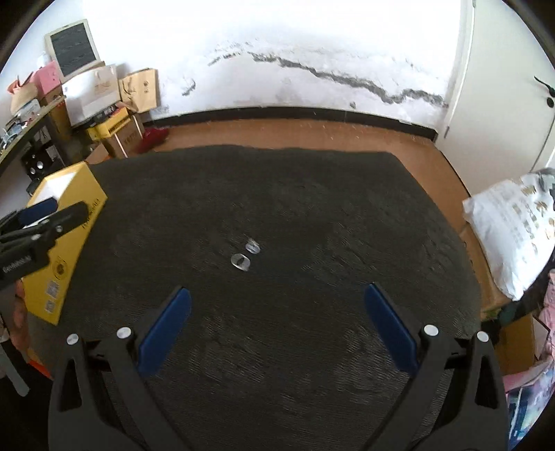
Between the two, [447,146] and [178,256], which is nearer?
[178,256]

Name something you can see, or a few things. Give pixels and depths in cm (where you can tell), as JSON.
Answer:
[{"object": "dark mat", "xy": [278, 215], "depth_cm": 31.3}, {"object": "white printed bag", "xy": [513, 229]}, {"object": "yellow box", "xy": [66, 243]}, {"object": "white wall", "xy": [278, 69], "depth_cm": 114.9}]

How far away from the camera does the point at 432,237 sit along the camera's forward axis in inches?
11.03

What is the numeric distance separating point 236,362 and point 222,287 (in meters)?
0.093

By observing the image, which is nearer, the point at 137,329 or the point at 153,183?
the point at 137,329

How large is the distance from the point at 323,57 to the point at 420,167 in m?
0.962

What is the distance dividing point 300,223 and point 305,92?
1354 mm

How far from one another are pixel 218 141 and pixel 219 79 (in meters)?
0.498

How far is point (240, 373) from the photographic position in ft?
0.609

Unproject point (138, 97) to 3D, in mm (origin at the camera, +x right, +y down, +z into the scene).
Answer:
(-1048, -972, 1100)

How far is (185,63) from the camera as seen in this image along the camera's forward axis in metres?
1.083

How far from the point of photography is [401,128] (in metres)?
1.339

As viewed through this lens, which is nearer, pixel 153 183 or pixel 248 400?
pixel 248 400

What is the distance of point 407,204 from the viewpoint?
0.323 meters

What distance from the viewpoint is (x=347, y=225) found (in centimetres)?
29.9

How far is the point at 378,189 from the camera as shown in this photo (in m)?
0.344

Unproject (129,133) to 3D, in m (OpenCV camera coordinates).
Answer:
(-1.100, -0.698, 1.167)

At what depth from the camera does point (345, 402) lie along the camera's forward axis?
160mm
